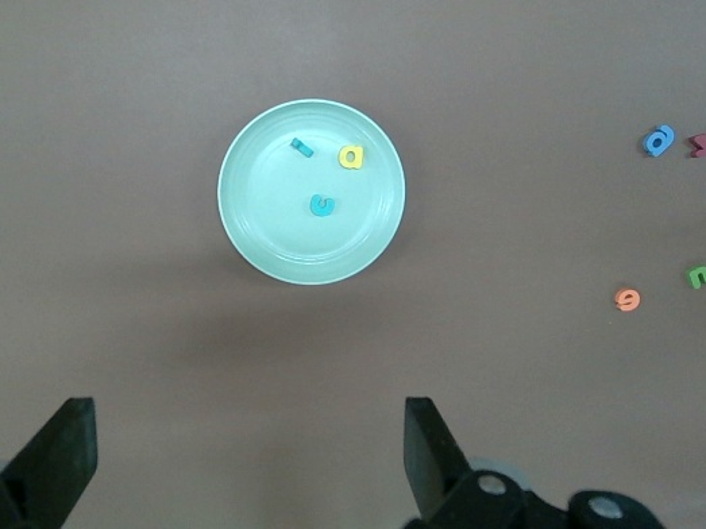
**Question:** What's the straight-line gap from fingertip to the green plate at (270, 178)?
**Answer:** 16.2 inches

